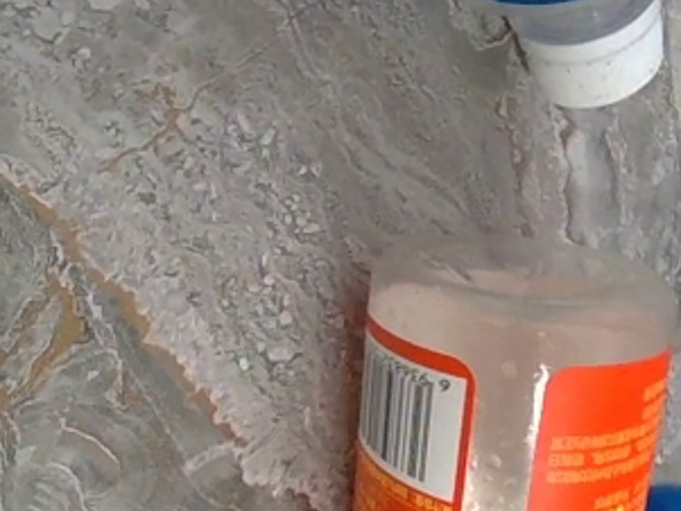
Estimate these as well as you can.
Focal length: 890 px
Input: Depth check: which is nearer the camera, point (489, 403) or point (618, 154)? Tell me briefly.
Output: Closer: point (489, 403)
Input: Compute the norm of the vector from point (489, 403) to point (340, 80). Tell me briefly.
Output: 7.7 cm or so.
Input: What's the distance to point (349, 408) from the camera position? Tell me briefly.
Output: 20.3 cm from the camera.
